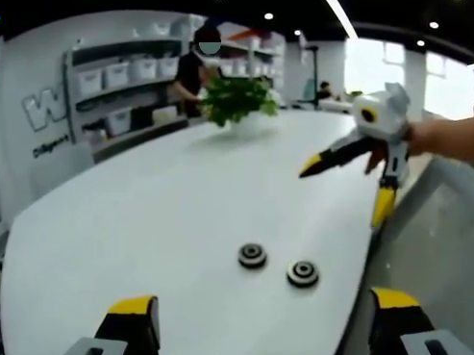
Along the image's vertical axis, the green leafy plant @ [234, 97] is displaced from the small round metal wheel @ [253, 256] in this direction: up.
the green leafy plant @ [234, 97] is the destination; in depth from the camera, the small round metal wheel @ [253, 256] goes farther
